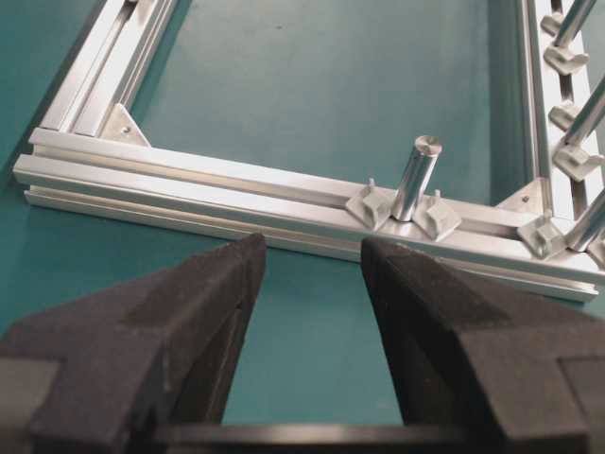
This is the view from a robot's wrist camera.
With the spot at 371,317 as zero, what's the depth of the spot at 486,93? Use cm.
9.2 centimetres
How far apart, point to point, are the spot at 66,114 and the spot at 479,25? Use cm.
29.2 centimetres
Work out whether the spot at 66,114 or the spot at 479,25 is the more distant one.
the spot at 479,25
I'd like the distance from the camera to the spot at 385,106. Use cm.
38.4 centimetres
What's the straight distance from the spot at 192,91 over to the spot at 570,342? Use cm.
33.6 centimetres
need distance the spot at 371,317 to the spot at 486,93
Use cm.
18.5 centimetres
